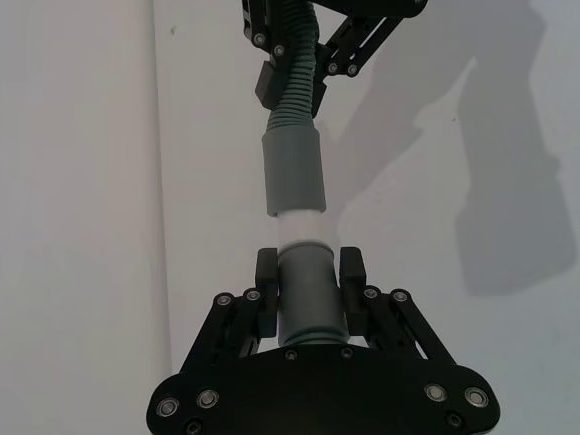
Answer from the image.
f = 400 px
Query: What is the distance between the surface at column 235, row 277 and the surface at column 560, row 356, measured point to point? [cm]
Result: about 21.4cm
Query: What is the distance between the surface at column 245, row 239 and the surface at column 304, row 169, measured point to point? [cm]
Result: about 14.9cm
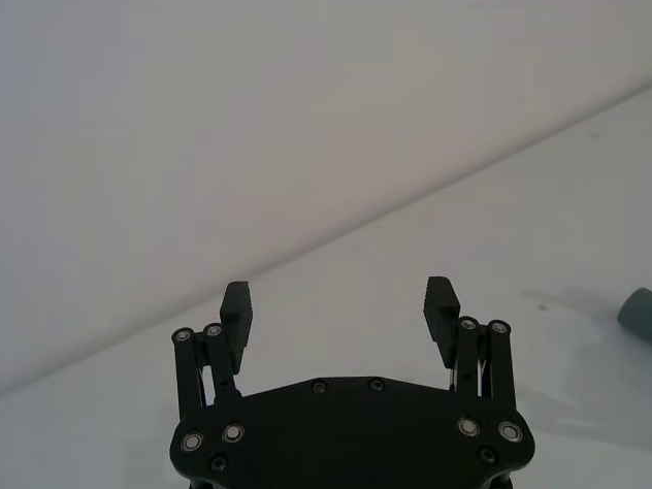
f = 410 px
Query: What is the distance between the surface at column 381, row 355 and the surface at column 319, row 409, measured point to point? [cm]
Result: about 20.4cm
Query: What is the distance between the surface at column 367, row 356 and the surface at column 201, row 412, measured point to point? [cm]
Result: about 20.7cm
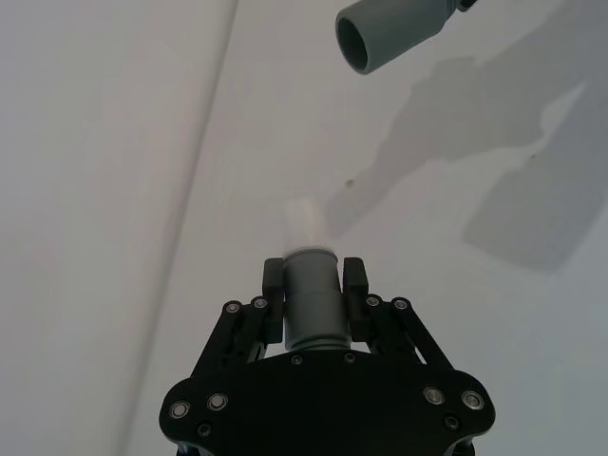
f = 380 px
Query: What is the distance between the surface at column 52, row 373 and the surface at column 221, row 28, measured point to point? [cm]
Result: about 38.5cm
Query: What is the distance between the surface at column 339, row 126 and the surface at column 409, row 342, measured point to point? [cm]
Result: about 20.8cm
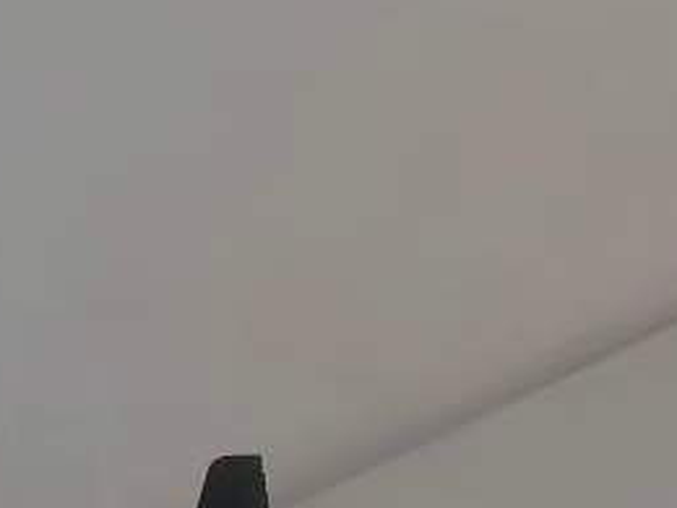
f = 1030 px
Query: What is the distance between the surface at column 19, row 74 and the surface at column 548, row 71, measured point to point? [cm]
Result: about 20.2cm
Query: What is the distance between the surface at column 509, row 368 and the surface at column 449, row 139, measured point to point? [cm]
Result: about 11.7cm
